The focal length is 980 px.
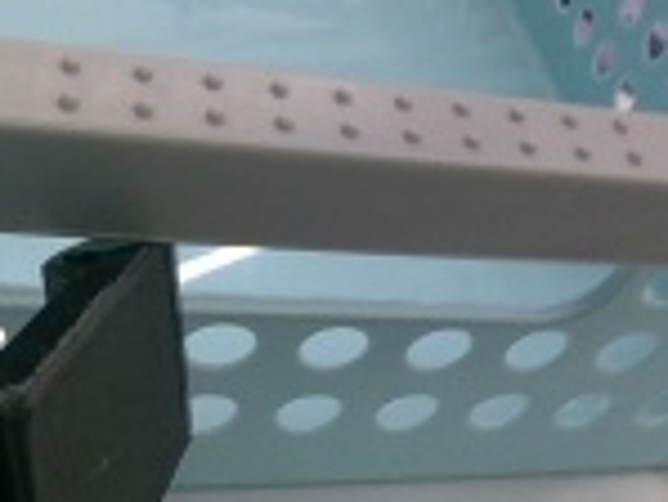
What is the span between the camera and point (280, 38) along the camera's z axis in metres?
0.261

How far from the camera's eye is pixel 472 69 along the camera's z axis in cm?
27.1

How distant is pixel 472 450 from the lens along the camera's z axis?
6.33 inches

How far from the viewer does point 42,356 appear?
69 mm

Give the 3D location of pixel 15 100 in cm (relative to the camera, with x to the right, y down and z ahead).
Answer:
(-2.7, -1.3, 8.7)

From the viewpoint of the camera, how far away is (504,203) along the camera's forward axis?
0.096m

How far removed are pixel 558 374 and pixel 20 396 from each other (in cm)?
9.9

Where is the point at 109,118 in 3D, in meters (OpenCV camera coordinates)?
(-0.019, -0.011, 0.087)

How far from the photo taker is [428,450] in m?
0.159

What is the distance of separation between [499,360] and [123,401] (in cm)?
7.5

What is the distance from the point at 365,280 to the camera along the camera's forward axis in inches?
7.90

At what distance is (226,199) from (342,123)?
14 millimetres

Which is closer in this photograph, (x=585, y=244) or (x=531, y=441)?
(x=585, y=244)

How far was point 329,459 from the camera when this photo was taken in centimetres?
15.6

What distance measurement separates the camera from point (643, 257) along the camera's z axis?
0.357ft

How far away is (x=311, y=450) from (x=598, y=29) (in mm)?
151

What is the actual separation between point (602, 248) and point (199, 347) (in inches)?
2.20

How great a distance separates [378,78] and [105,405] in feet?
0.629

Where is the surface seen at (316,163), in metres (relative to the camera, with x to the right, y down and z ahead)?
(-0.001, -0.008, 0.092)

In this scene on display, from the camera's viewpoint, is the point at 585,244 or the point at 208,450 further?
the point at 208,450
